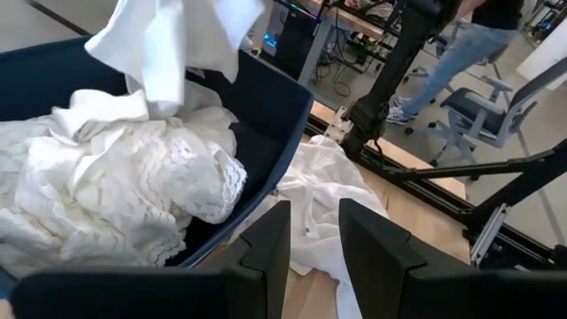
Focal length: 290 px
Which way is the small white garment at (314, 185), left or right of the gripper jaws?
Right.
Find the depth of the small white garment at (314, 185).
About 55.5 centimeters.
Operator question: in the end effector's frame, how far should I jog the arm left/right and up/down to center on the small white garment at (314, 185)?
Right by 4.3 centimeters, down by 17.6 centimeters.
